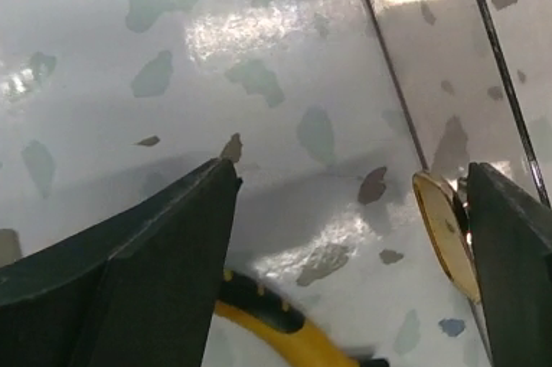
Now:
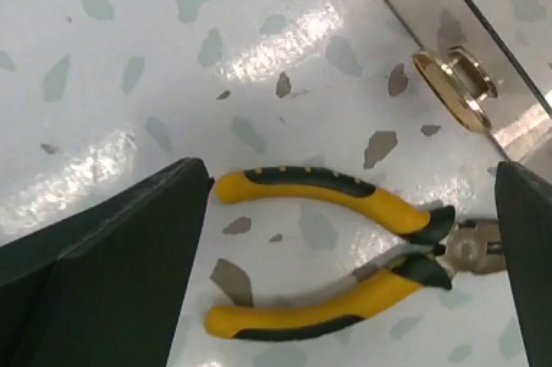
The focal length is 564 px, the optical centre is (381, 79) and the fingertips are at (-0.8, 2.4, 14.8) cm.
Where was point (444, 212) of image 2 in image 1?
[376, 366]
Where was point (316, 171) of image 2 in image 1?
[237, 282]
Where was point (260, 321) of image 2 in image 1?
out of view
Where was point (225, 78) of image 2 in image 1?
[159, 119]
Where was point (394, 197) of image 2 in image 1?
[322, 337]
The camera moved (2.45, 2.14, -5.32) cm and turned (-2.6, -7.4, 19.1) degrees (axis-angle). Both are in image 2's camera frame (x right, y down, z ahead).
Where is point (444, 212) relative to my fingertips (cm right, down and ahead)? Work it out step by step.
In image 1: (376, 366)
Lens distortion: small
With the camera's turn undone = (376, 366) rotated by (2.6, 7.4, -19.1) degrees = (537, 314)
Parallax in y = 314 − 212 = 102 px
Pixels from centre = 314 − 79 = 235 px
Depth = (focal length × move down − pixels from centre × move ahead) / parallax = (564 × 2.14 − 235 × (-5.32)) / 102 = (1206.96 − (-1250.2)) / 102 = 2457.16 / 102 = 24.1 cm
Right of the camera = (x − centre x) × depth / focal length = (444 − 381) × 24.1 / 564 = 2.7 cm
Down from the camera = (y − centre y) × depth / focal length = (212 − 79) × 24.1 / 564 = 5.7 cm
Offset = (right, down, depth) − fingertips = (2.7, 5.7, 24.1) − (-0.8, 2.4, 14.8) = (3.5, 3.3, 9.3) cm
Would closing now pinch that exact spot? no
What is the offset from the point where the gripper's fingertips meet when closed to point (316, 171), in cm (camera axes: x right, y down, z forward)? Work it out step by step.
In image 1: (237, 282)
Lens distortion: small
With the camera's turn undone = (237, 282) rotated by (2.6, 7.4, -19.1) degrees = (380, 274)
Parallax in y = 274 − 171 = 103 px
Pixels from centre = 274 − 79 = 195 px
Depth = (focal length × move down − pixels from centre × move ahead) / parallax = (564 × 2.14 − 195 × (-5.32)) / 103 = (1206.96 − (-1037.4)) / 103 = 2244.36 / 103 = 21.8 cm
Right of the camera = (x − centre x) × depth / focal length = (316 − 381) × 21.8 / 564 = -2.5 cm
Down from the camera = (y − centre y) × depth / focal length = (171 − 79) × 21.8 / 564 = 3.6 cm
Offset = (right, down, depth) − fingertips = (-2.5, 3.6, 21.8) − (-0.8, 2.4, 14.8) = (-1.7, 1.2, 7.0) cm
Would closing now pinch that exact spot? no
